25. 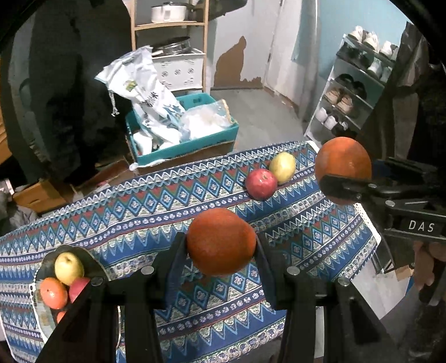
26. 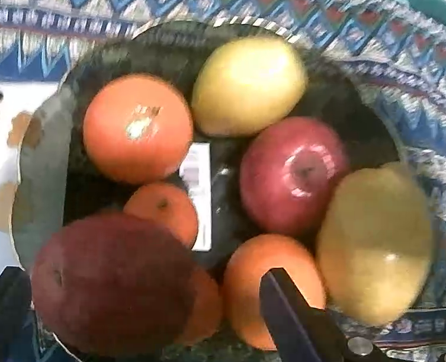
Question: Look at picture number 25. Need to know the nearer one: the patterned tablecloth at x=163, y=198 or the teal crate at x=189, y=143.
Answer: patterned tablecloth

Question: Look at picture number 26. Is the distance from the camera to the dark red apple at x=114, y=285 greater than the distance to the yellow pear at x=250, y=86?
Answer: No

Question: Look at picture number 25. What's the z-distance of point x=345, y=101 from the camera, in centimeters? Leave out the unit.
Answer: 83

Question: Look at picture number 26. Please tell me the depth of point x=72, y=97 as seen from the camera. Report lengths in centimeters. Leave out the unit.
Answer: 23

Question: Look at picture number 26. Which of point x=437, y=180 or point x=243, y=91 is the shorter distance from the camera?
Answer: point x=243, y=91

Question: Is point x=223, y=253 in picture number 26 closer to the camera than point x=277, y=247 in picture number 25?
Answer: Yes

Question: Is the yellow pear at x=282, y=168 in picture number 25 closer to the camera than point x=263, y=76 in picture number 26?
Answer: No

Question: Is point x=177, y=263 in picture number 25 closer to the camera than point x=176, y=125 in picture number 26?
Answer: Yes

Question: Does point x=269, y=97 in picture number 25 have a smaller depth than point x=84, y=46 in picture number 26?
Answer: No

